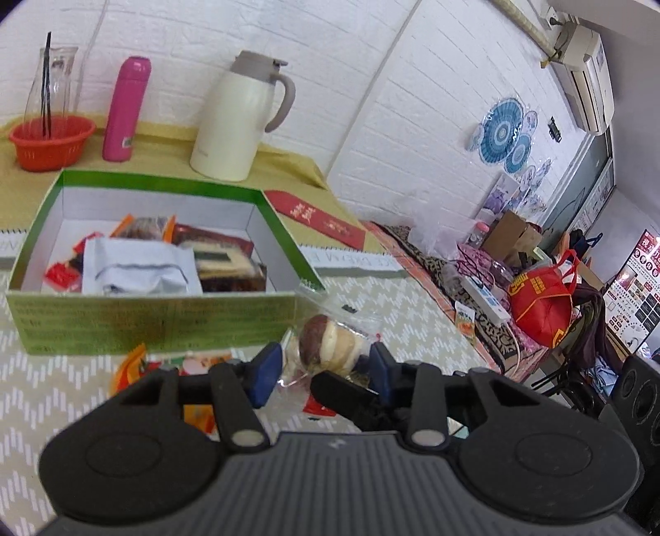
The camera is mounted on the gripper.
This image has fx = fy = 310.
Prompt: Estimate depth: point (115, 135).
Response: It's roughly 15.9 inches from the lens.

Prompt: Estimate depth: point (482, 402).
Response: It's roughly 2.9 inches from the lens.

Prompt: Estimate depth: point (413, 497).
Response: It's roughly 1.7 inches from the lens.

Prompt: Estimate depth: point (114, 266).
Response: It's roughly 7.3 inches from the lens.

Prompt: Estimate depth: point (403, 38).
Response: It's roughly 24.3 inches from the lens.

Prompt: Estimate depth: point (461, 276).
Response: It's roughly 34.8 inches from the lens.

